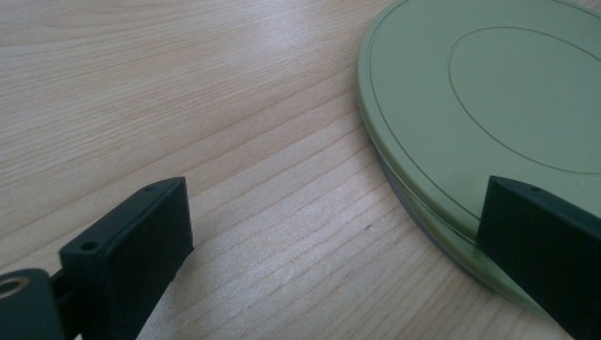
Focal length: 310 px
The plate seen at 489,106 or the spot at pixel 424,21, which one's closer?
the plate seen at 489,106
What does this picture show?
A close view of a wood-grain surface with a round, flat green object on it and two dark gripper fingers at the bottom edges.
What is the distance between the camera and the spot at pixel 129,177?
roughly 117 mm
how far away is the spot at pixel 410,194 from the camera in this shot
roughly 106 mm
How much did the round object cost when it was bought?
The photo can't tell us what it cost.
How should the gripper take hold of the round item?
Grip it gently by its rim.
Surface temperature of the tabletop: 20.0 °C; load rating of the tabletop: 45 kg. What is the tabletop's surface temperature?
20.0 °C
